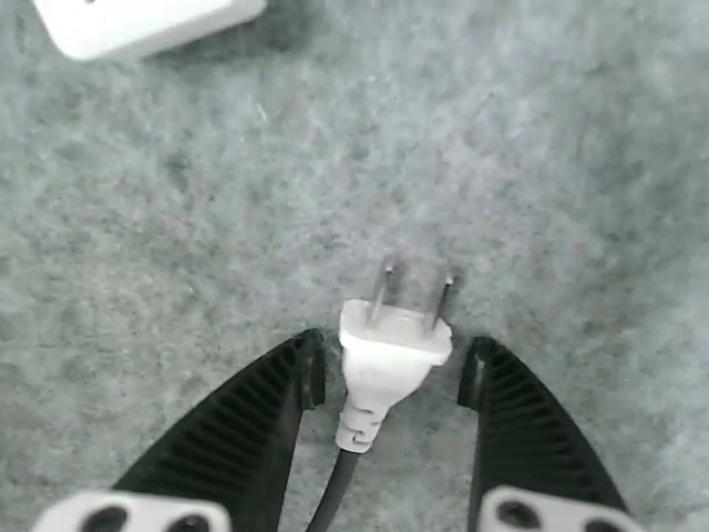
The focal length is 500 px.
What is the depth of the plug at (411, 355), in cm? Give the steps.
Physical size ≈ 2.3 cm
Opposite edges: (344, 354), (448, 357)
Size in pixels = √((448 − 344)² + (357 − 354)²) = 104 px
Distance = focal length × physical size ÷ size in pixels = 500 × 2.3 ÷ 104 = 11.1 cm
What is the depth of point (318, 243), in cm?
10.7
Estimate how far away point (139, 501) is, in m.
0.071
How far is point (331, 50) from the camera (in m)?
0.090
